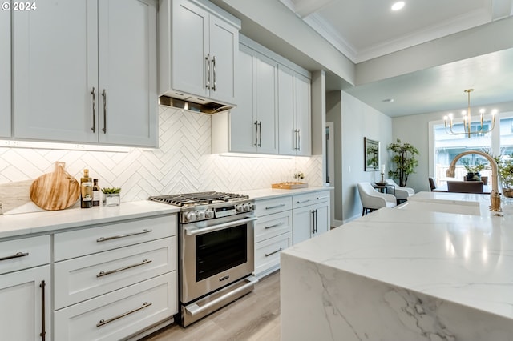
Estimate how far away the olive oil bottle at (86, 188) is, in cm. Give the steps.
Opposite edges: (86, 169), (86, 208)
True span ≈ 29.9 cm
Span in the image = 208 − 169 = 39 px
Focal length ≈ 240 px
Distance from the camera = focal length × true span ÷ span in the image = 240 × 29.9 ÷ 39 = 184.0 cm
